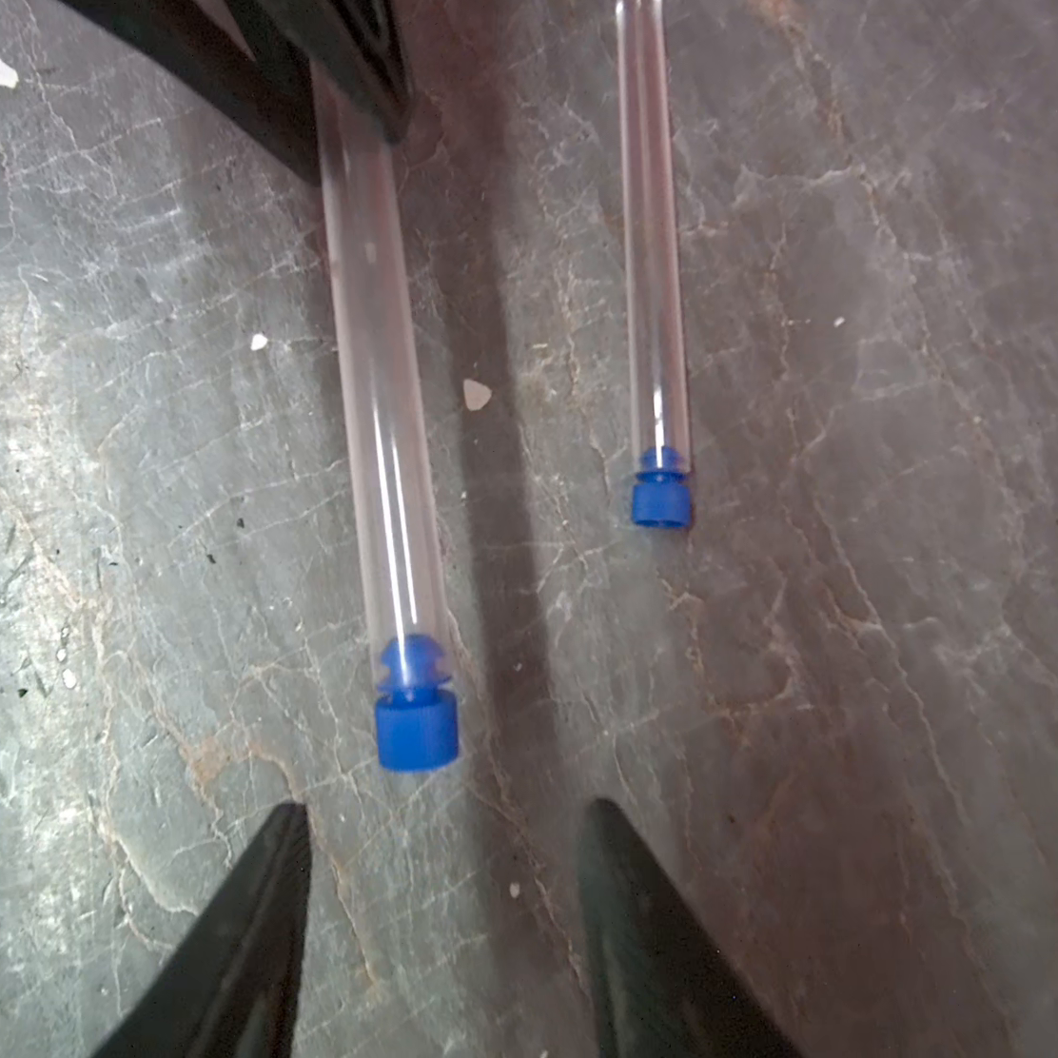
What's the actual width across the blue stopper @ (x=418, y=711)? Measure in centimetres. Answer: 1.4 cm.
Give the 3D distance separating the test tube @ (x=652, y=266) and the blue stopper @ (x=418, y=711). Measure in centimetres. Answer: 14.7 cm.
